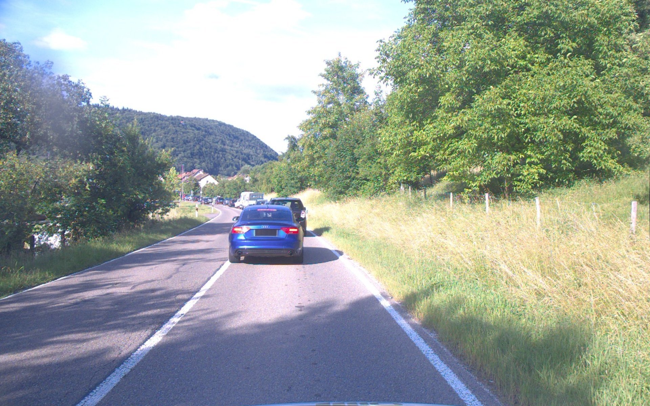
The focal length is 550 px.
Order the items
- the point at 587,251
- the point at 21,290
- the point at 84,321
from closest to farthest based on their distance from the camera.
1. the point at 84,321
2. the point at 587,251
3. the point at 21,290

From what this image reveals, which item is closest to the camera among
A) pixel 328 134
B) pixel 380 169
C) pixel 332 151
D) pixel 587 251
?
pixel 587 251

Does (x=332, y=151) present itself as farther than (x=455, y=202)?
Yes

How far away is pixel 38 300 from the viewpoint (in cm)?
827

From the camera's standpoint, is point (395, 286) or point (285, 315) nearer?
point (285, 315)

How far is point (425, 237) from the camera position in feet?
45.9

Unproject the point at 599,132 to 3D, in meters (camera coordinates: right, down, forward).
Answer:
(9.37, -2.24, 19.01)

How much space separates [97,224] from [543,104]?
15.9m

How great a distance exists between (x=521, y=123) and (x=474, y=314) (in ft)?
49.7

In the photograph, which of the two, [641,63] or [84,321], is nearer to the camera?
[84,321]

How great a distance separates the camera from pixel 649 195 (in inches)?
628

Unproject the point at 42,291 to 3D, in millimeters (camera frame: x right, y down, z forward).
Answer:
(-4798, 1462, 9114)

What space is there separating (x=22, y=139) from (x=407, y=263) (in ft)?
44.9

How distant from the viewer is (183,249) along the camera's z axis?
16.8m

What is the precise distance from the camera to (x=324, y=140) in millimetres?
54181

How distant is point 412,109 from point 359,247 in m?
6.88

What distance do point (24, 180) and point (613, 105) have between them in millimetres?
19232

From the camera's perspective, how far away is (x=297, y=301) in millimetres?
8313

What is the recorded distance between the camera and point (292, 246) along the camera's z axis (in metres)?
12.6

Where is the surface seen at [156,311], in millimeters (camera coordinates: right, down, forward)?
(-2401, 1475, 7542)

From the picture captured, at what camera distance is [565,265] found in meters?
8.55

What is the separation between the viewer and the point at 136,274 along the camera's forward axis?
11.2m

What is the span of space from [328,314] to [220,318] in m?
1.47
